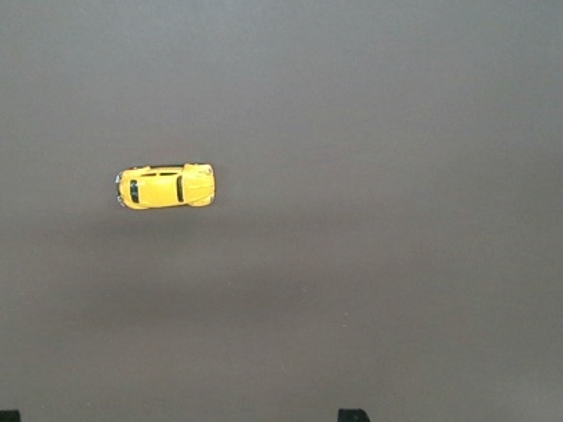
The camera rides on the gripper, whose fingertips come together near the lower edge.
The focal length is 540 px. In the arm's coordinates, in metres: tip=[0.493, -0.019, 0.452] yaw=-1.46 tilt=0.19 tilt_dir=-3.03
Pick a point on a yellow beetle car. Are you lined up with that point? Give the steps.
Yellow beetle car: at (150, 187)
Spot straight below the gripper: (205, 159)
Error right in the image ≈ -0.059 m
Error up in the image ≈ -0.025 m
Image right, in the arm's axes = (cos(yaw), sin(yaw)) = (cos(-1.46), sin(-1.46)) = (0.111, -0.994)
Image up, in the arm's axes = (-sin(yaw), cos(yaw)) = (0.994, 0.111)
Move = error right × image right + error up × image up = -0.059 × (0.111, -0.994) + (-0.025) × (0.994, 0.111) = (-0.031, 0.056) m
Goal = tip + move = (0.493, -0.019) + (-0.031, 0.056) = (0.462, 0.037) m
Length of the move = √((-0.031)² + 0.056²) = 0.064 m
Lined up (within 0.02 m)? 0.064 ≥ 0.02, so no
